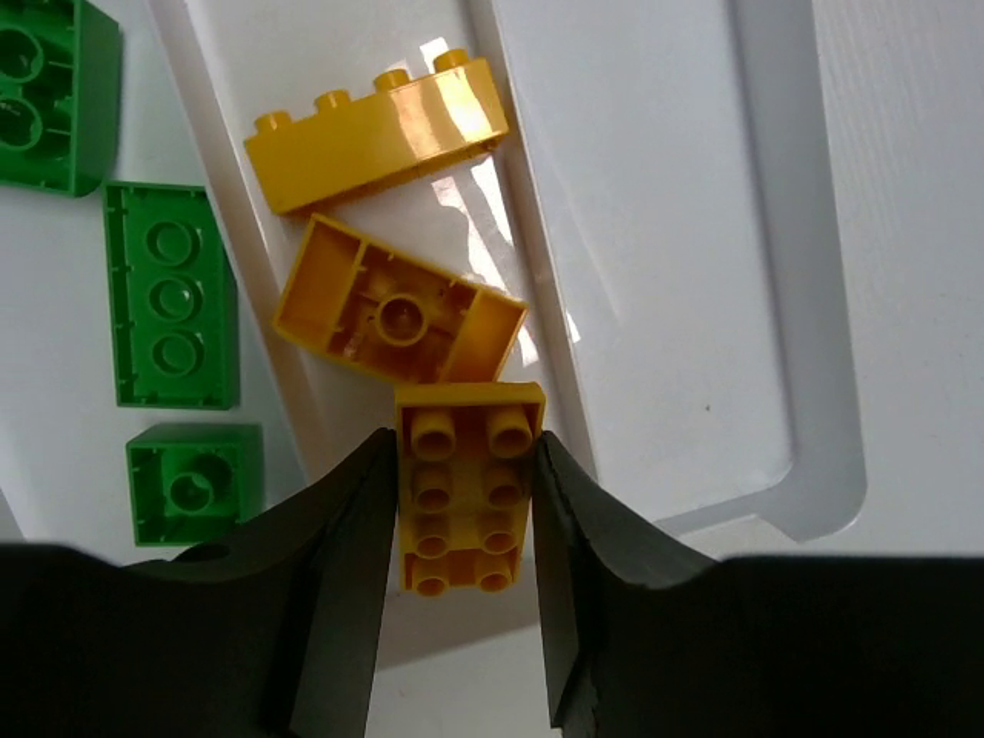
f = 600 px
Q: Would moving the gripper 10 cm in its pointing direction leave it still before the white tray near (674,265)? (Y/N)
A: N.
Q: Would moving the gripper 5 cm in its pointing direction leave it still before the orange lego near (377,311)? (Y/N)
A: N.
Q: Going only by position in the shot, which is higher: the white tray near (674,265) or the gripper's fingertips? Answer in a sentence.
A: The white tray near (674,265) is higher in the shot.
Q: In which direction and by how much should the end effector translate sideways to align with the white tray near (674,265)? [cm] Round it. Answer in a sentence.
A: Centering the tool tip on the white tray near (674,265) calls for a sideways translation of 6 cm right.
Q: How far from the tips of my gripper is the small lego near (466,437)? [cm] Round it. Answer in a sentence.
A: The small lego near (466,437) is located 2 cm from the end effector's fingertips.
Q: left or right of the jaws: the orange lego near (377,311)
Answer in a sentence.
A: Compared with the jaws, the orange lego near (377,311) is off to the left.
